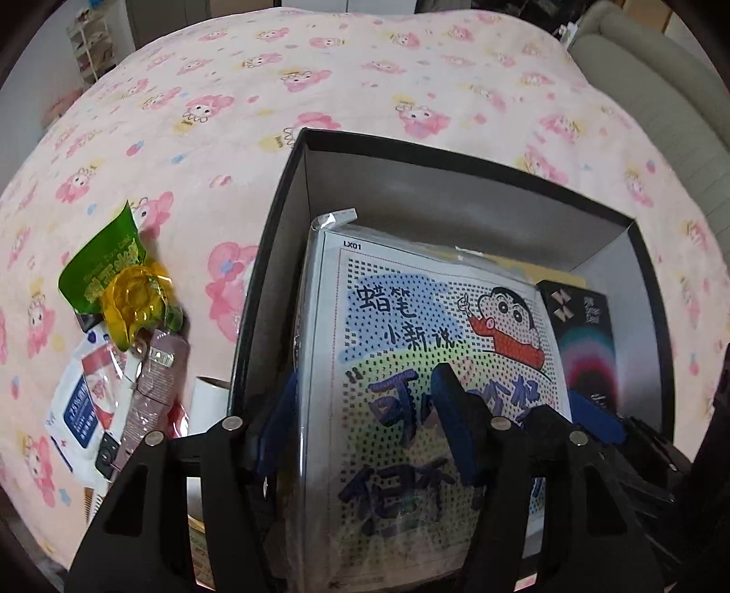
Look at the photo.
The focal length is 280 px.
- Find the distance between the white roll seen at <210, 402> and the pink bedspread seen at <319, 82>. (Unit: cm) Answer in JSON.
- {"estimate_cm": 42.5}
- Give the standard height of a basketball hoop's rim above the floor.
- 10 feet (about 3.05 m)
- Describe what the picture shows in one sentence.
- A gripper reaches over an open black-edged box holding a plastic-wrapped cartoon dot sheet, on a pink patterned bedspread with small packets and other items to the left.
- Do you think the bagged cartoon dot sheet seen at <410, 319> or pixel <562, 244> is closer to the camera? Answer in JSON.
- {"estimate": "bagged cartoon dot sheet seen at <410, 319>"}
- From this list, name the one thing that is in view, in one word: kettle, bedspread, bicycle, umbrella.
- Bedspread
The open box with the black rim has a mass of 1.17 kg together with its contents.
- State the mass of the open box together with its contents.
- 1.17 kg
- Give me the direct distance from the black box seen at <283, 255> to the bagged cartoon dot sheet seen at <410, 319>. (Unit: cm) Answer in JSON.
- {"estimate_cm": 6.9}
